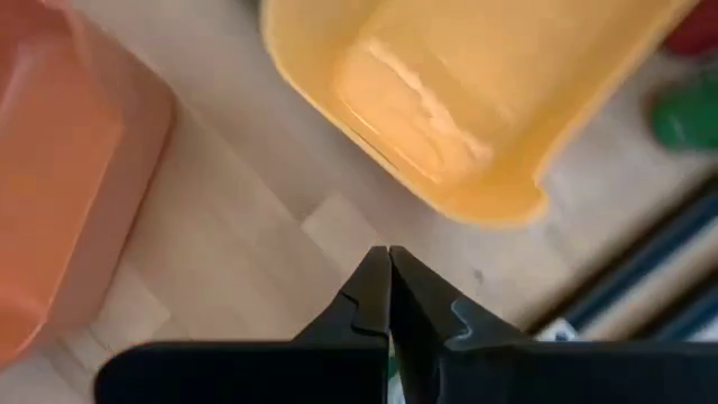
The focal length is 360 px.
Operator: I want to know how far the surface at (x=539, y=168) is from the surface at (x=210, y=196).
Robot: around 0.271 m
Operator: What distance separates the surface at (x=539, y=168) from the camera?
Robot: around 0.234 m
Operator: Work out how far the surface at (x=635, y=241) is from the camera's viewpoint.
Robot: around 0.291 m
